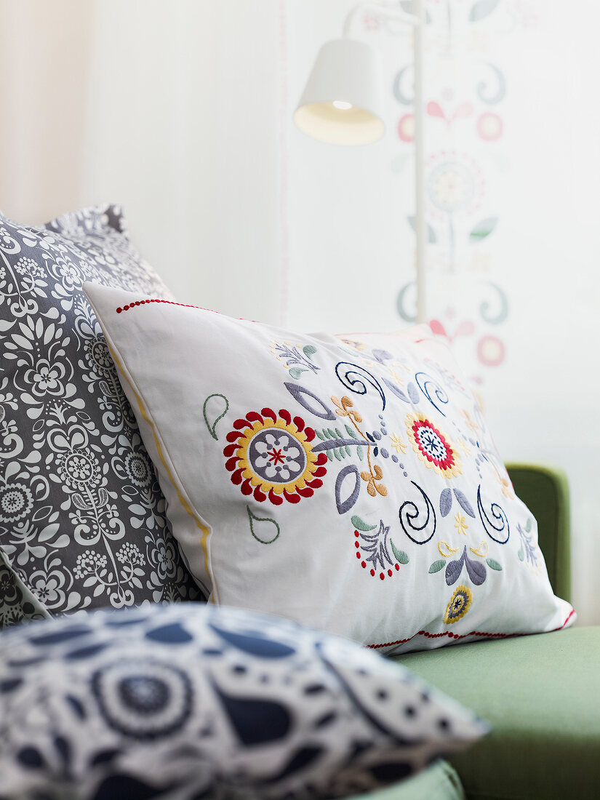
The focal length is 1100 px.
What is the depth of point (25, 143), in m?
2.039
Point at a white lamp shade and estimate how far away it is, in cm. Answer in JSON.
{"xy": [343, 89], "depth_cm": 190.9}
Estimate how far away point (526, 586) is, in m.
1.251
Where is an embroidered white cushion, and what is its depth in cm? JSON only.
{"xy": [332, 476], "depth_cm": 112.9}
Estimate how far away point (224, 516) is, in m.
1.109
